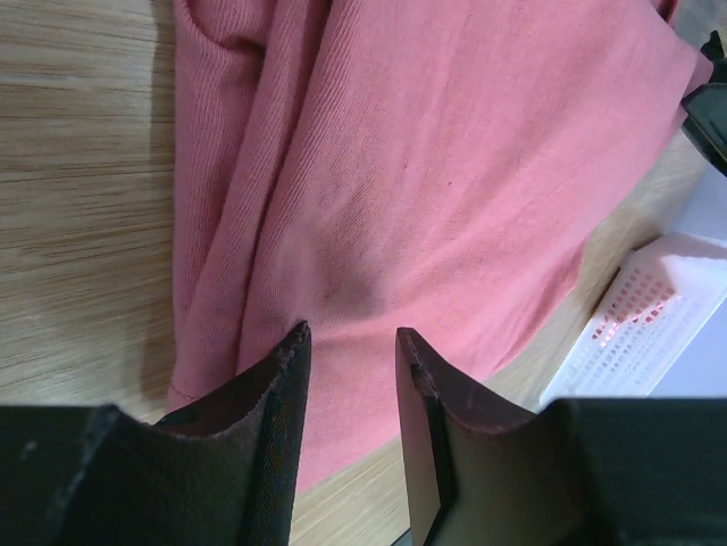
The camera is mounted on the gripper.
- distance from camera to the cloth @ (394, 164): 0.122 m
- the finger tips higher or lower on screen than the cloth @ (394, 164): lower
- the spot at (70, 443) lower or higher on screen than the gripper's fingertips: lower
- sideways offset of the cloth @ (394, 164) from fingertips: right: 0.012 m
